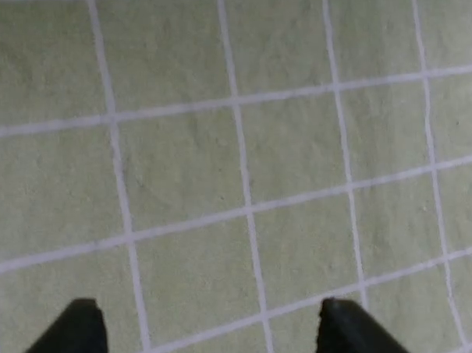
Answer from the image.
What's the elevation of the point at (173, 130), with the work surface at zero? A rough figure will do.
0.00 m
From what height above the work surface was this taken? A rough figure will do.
0.21 m
